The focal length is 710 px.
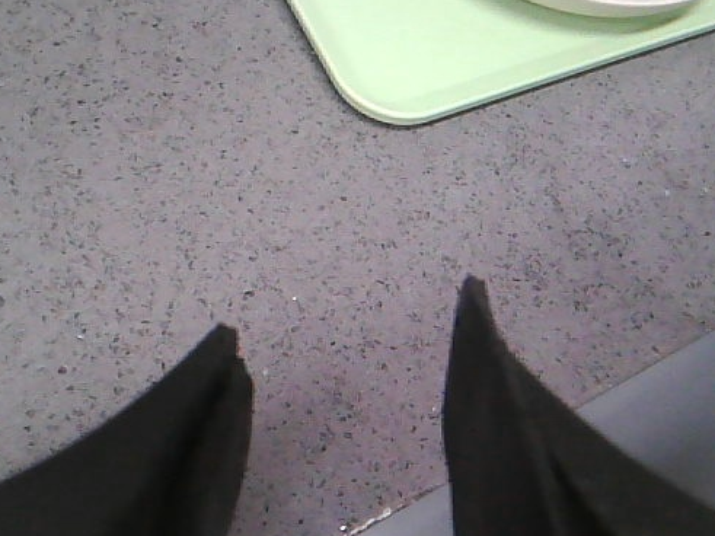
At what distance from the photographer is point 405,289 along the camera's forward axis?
302mm

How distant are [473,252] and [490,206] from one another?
0.087 ft

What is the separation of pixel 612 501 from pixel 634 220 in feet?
0.949

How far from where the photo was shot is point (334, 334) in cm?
28.8

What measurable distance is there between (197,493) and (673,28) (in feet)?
1.281

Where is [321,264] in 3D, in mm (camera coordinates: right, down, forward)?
(-15, -2, 299)

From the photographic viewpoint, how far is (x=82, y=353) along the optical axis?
266mm

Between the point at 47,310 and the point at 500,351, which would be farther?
the point at 47,310

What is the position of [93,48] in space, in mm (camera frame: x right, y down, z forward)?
(-119, -99, 320)

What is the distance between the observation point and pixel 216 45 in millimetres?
334

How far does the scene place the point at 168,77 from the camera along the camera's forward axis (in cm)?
32.2

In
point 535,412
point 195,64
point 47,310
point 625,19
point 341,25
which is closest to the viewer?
point 535,412

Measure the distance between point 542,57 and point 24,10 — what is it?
0.828 feet

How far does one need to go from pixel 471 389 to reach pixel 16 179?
0.775ft

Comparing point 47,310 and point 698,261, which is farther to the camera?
point 698,261

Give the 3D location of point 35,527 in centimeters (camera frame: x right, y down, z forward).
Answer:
(-2.9, 2.4, 6.8)

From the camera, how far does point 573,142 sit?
35.3cm

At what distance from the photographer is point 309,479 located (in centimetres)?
26.4

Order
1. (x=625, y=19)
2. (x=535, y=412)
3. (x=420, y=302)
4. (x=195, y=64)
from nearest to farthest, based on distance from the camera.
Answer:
1. (x=535, y=412)
2. (x=420, y=302)
3. (x=195, y=64)
4. (x=625, y=19)

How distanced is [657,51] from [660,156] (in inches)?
2.83

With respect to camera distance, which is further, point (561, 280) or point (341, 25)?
point (341, 25)

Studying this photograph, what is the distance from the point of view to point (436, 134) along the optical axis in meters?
0.338

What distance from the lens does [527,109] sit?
35.5 centimetres
